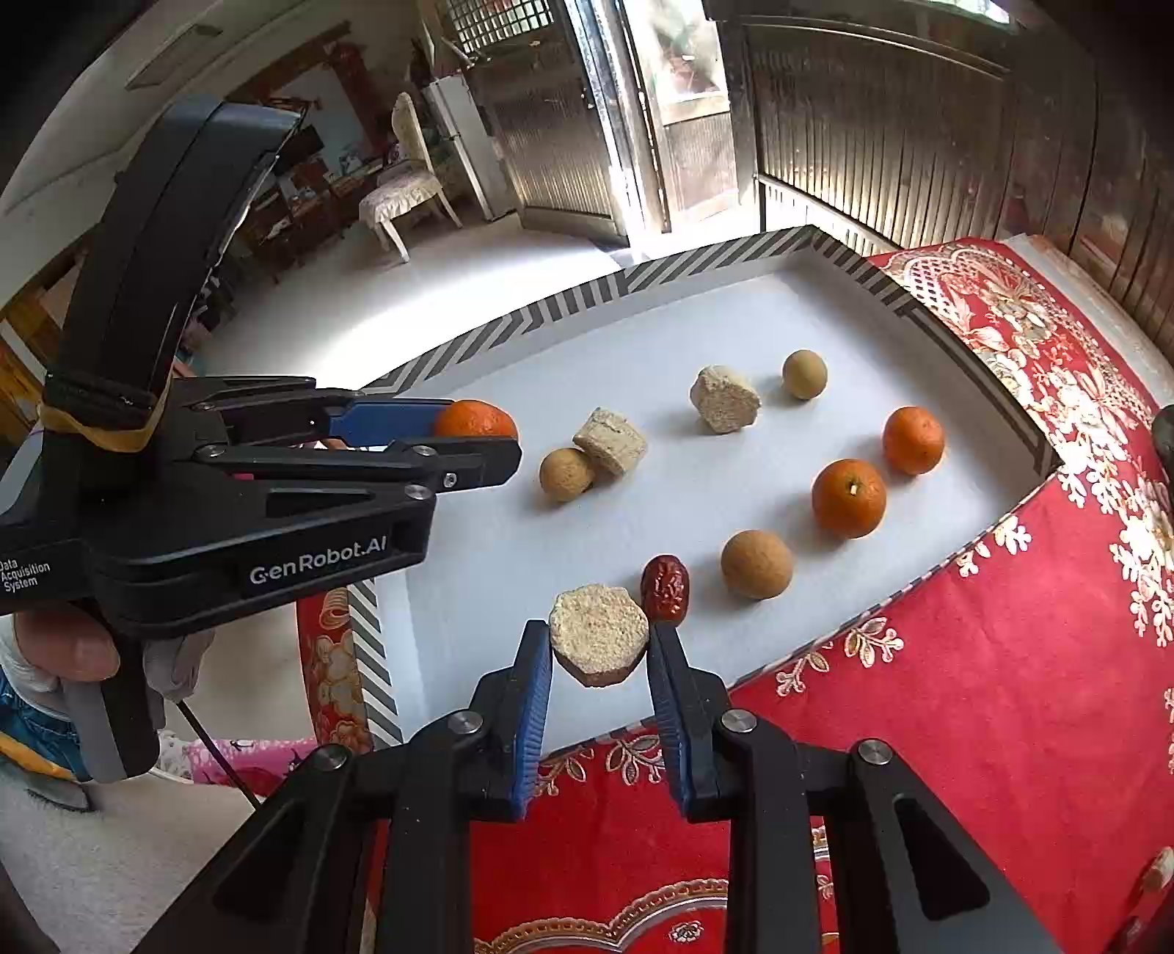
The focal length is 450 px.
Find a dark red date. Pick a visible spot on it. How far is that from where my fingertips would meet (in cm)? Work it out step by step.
Where the fingertips would meet: at (593, 646), depth ≈ 12.9 cm
Dark red date: at (666, 577), depth ≈ 16.9 cm
Ahead = object depth − fingertip depth = 16.9 − 12.9 = 4.0 cm
Right of the fingertips ≈ 2.8 cm
Down from the fingertips ≈ -1.5 cm
Straight-line distance = √(ahead² + right² + down²) = √(4.0² + 2.8² + (-1.5)²) = 5.1 cm
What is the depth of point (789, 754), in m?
0.066
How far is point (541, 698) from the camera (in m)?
0.099
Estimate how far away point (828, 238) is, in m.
0.227
